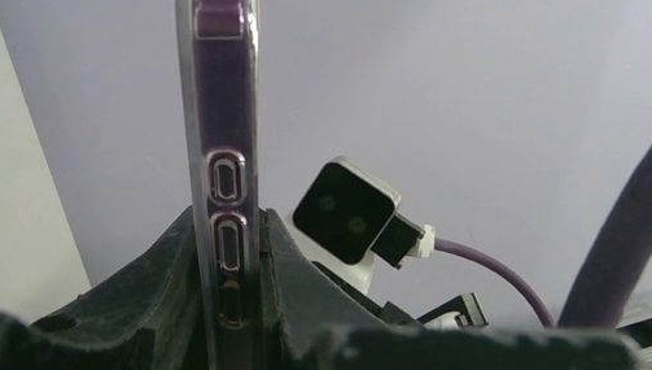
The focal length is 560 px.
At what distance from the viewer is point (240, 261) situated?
9.7 centimetres

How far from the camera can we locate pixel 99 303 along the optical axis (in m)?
0.081

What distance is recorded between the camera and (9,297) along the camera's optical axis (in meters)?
0.496

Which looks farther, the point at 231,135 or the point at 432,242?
the point at 432,242

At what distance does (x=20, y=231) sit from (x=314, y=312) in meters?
0.568

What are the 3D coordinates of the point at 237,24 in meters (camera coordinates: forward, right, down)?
(0.078, -0.013, -0.023)

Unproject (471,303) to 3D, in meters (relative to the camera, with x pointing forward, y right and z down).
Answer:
(0.502, 0.121, 0.099)

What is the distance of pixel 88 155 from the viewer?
73.2 cm

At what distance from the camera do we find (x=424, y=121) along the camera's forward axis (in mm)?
824

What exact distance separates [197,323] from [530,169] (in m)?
0.839

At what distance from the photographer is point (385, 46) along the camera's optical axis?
795 millimetres

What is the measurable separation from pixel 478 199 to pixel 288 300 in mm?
806

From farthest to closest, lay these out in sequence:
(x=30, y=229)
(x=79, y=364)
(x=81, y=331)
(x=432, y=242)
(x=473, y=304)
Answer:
1. (x=30, y=229)
2. (x=473, y=304)
3. (x=432, y=242)
4. (x=81, y=331)
5. (x=79, y=364)

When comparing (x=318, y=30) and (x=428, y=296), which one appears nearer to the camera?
(x=318, y=30)

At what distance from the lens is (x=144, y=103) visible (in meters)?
0.737

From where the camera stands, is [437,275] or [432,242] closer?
[432,242]

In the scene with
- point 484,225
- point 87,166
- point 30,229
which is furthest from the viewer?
point 484,225

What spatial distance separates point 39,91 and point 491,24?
0.639m

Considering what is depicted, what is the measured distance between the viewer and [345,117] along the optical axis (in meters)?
0.798

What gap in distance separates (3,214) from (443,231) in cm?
59.1

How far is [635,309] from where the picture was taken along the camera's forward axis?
98.6 centimetres

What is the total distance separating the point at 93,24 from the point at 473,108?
547 millimetres

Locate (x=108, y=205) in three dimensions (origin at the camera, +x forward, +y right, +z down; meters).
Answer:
(0.748, -0.301, 0.029)
